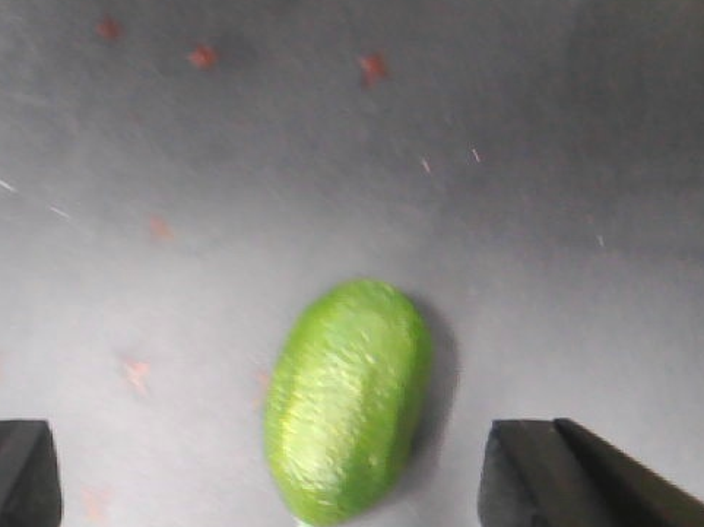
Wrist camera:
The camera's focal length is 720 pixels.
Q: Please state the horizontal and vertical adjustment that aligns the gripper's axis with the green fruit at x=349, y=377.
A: It's 1.1 inches right and 1.5 inches down.
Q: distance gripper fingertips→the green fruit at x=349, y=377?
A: Looks like 4.2 inches.
